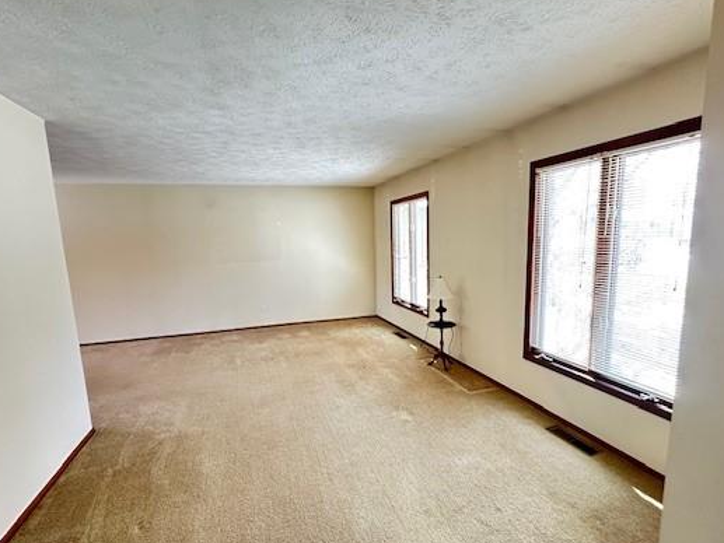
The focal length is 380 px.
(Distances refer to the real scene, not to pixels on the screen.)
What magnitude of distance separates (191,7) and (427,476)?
8.28 ft

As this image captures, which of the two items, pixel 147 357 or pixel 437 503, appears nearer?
pixel 437 503

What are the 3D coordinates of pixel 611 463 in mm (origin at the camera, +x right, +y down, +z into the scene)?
(1536, 1192, 2264)

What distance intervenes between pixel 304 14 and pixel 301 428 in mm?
2540

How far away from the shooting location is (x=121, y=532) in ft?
5.91

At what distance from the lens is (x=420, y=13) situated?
149cm

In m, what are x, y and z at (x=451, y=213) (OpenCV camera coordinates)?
(0.98, -0.62, 4.17)

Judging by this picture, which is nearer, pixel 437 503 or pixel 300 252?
pixel 437 503

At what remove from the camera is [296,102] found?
239 centimetres

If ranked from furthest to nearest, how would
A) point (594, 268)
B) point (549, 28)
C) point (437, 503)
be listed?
point (594, 268)
point (437, 503)
point (549, 28)

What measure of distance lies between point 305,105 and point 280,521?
94.0 inches

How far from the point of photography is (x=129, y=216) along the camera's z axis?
18.1ft

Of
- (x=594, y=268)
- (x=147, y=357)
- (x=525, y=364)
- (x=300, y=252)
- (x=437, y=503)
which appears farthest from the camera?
(x=300, y=252)

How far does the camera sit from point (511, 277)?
324 cm

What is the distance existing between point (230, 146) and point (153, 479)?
266 centimetres

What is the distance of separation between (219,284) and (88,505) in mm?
4157

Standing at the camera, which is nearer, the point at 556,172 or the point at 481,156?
the point at 556,172

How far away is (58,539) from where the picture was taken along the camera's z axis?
1.76m

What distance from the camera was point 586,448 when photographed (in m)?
2.43

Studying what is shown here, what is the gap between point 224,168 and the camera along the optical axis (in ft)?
14.6

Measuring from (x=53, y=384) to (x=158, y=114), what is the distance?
6.12 feet

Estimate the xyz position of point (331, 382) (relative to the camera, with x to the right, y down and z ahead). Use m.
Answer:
(-0.30, 1.12, 3.70)

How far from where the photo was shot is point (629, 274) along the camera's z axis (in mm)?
2286
